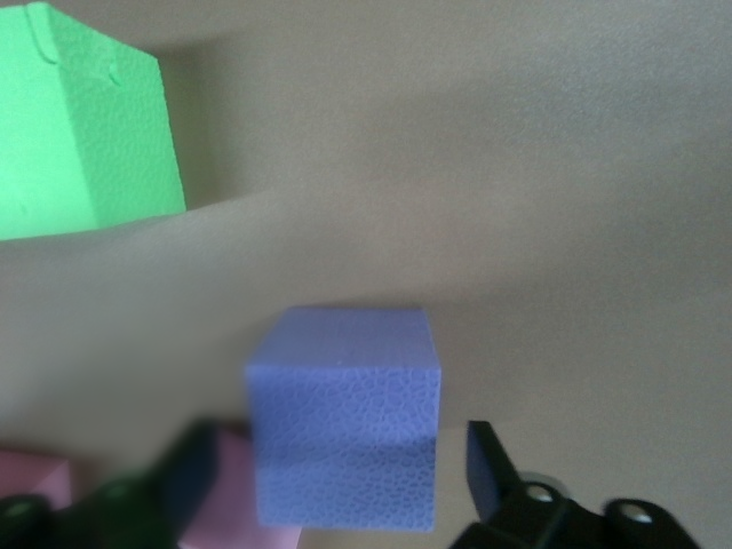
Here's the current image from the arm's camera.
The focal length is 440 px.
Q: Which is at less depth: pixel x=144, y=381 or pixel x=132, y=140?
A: pixel x=132, y=140
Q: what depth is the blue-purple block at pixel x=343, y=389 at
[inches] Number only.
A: 5.3
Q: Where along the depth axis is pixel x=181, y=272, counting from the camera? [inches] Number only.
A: 7.5
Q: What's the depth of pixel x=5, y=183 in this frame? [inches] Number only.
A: 5.0
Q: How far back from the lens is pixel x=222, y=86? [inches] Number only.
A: 6.8
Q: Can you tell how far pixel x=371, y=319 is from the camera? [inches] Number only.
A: 6.9
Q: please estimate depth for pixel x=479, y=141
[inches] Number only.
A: 6.8
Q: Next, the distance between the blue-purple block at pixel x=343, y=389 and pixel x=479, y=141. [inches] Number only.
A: 4.2
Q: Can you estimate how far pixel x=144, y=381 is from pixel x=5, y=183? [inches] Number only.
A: 4.3
